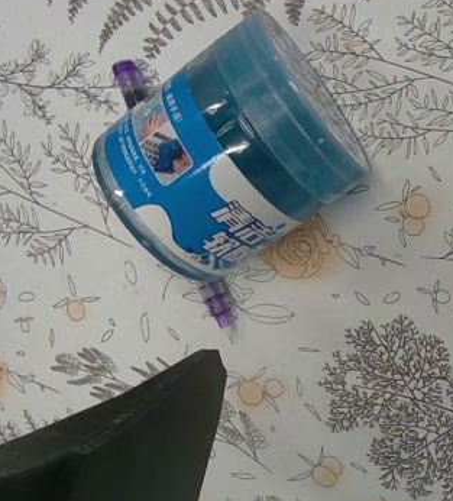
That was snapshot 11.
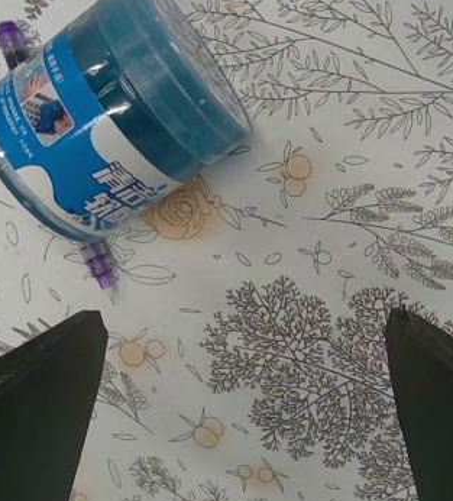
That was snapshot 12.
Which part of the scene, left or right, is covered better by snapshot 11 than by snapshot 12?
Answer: left
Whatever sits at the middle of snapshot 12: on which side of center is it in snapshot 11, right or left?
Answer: right
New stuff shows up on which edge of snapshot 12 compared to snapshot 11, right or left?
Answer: right
